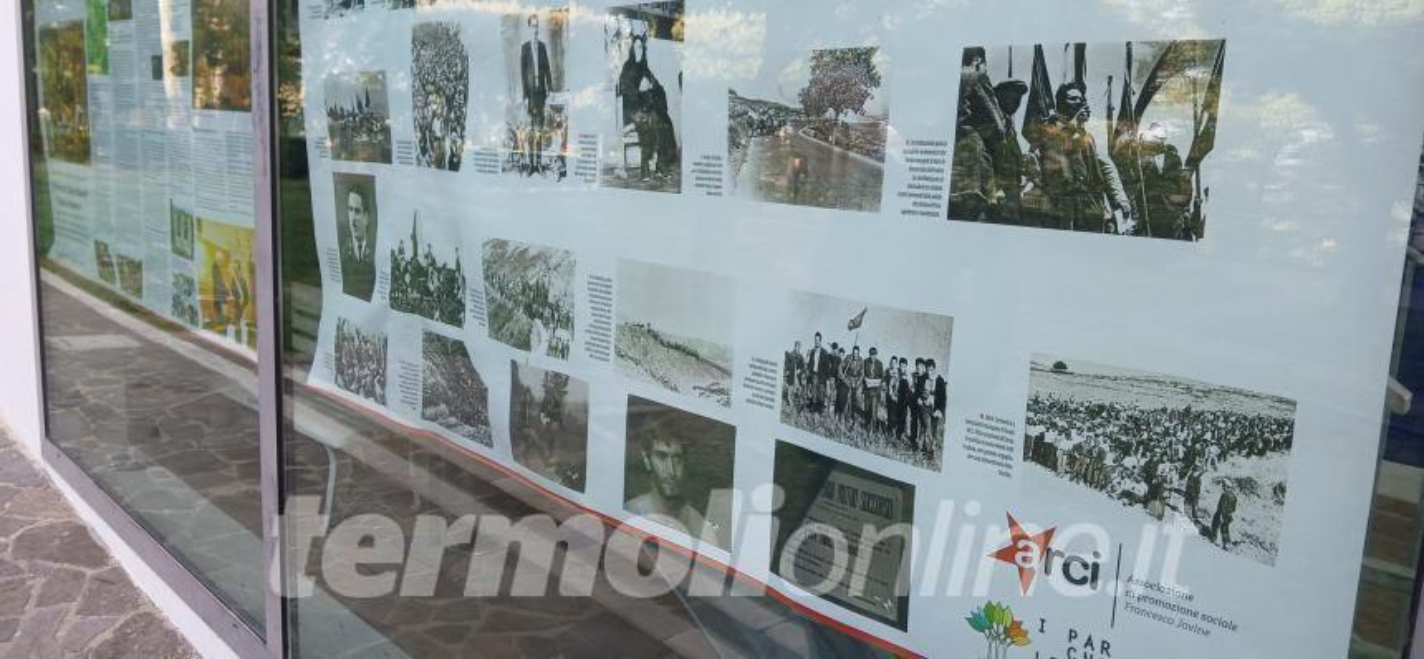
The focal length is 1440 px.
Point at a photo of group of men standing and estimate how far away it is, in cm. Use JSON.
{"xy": [870, 391], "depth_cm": 167.3}
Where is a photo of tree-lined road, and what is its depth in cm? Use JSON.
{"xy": [812, 131], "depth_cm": 170.1}
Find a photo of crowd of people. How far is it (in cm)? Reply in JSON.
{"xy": [1163, 447], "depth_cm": 145.1}
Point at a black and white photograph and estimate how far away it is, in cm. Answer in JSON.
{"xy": [1082, 143], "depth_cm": 147.4}
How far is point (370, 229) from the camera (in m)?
2.420
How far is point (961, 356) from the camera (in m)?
1.574
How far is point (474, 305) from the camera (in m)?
2.235
